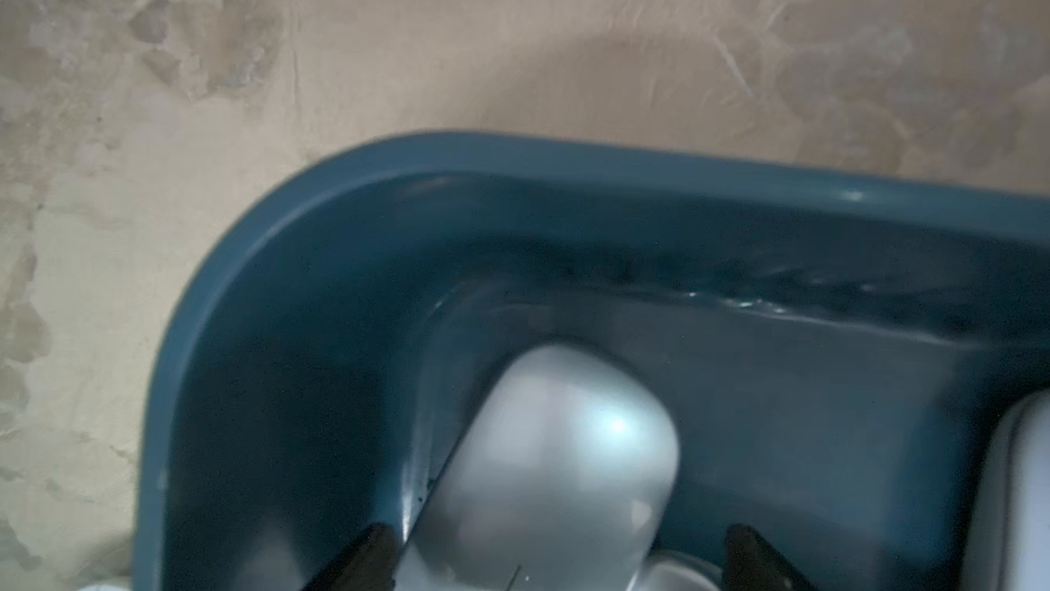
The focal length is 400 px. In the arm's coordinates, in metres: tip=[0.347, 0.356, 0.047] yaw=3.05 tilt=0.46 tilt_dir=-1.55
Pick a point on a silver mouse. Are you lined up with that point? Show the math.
Silver mouse: at (538, 465)
Where the gripper would land: (562, 540)
Gap right in the image ≈ -0.006 m
Gap up in the image ≈ 0.018 m
Image right, in the arm's axes = (cos(yaw), sin(yaw)) = (cos(3.05), sin(3.05)) = (-0.996, 0.091)
Image up, in the arm's axes = (-sin(yaw), cos(yaw)) = (-0.091, -0.996)
Move = gap right × image right + gap up × image up = -0.006 × (-0.996, 0.091) + 0.018 × (-0.091, -0.996) = (0.004, -0.018) m
Target = tip + move = (0.347, 0.356) + (0.004, -0.018) = (0.351, 0.338) m
Distance to move = √(0.004² + (-0.018)²) = 0.018 m
Lined up (within 0.02 m)? 0.018 < 0.02, so yes
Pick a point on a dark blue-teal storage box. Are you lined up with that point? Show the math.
Dark blue-teal storage box: at (552, 158)
Where the gripper would land: (562, 540)
Gap right in the image ≈ 0.000 m
Gap up in the image ≈ 0.073 m
Image right, in the arm's axes = (cos(yaw), sin(yaw)) = (cos(3.05), sin(3.05)) = (-0.996, 0.091)
Image up, in the arm's axes = (-sin(yaw), cos(yaw)) = (-0.091, -0.996)
Move = gap right × image right + gap up × image up = 0.000 × (-0.996, 0.091) + 0.073 × (-0.091, -0.996) = (-0.007, -0.073) m
Target = tip + move = (0.347, 0.356) + (-0.007, -0.073) = (0.340, 0.283) m
Distance to move = √((-0.007)² + (-0.073)²) = 0.073 m
Lined up (within 0.02 m)? 0.073 ≥ 0.02, so no
